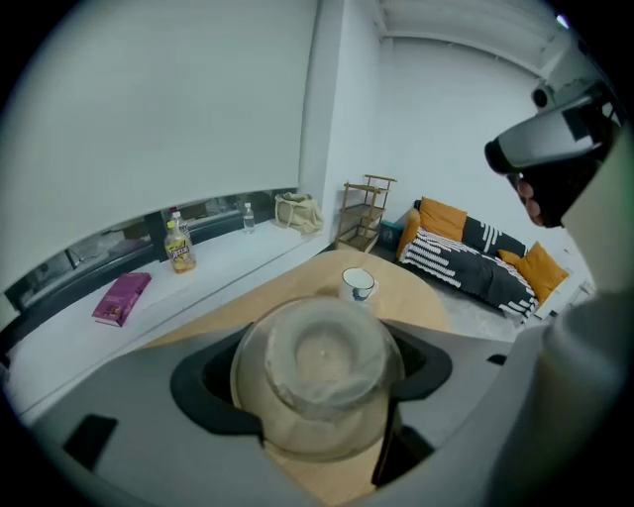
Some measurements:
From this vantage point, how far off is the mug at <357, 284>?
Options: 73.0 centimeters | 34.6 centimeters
34.6 centimeters
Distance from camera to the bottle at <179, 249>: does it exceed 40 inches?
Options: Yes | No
No
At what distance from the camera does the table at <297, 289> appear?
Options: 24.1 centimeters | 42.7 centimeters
42.7 centimeters
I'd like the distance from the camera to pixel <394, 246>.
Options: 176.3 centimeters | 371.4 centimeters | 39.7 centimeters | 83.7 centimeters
176.3 centimeters
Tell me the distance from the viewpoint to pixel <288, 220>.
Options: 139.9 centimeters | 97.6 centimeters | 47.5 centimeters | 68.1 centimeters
97.6 centimeters
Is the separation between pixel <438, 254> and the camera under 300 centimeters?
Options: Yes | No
Yes
